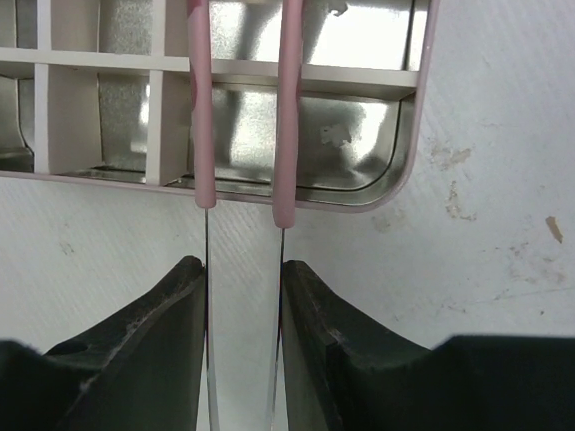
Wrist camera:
Q: From where this photo was taken, how far away is the spot at 326,169?
(A) 19.6 cm
(B) 42.1 cm
(C) 9.1 cm
A: A
Q: What's the z-distance of the spot at 397,127 from the camera?
(A) 19.0 cm
(B) 9.7 cm
(C) 73.0 cm
(D) 37.3 cm
A: A
Q: Distance from the spot at 311,203 to the spot at 425,369?
(A) 6.4 cm
(B) 12.4 cm
A: B
Q: Let me know the depth of the spot at 32,122.
(A) 20.6 cm
(B) 36.1 cm
A: A
Q: Which one is less deep in the scene, the spot at 425,369 or the spot at 100,348?
(A) the spot at 425,369
(B) the spot at 100,348
A: A
Q: Could you work out the distance between the spot at 32,122 and the spot at 100,348?
(A) 18.0 cm
(B) 11.1 cm
A: A
Q: I'm wondering how far the spot at 397,127 is from the spot at 326,169.
(A) 3.5 cm
(B) 12.1 cm
(C) 6.5 cm
A: A
Q: hey which is further back, the spot at 311,203 or the spot at 61,229
(A) the spot at 311,203
(B) the spot at 61,229
A: B
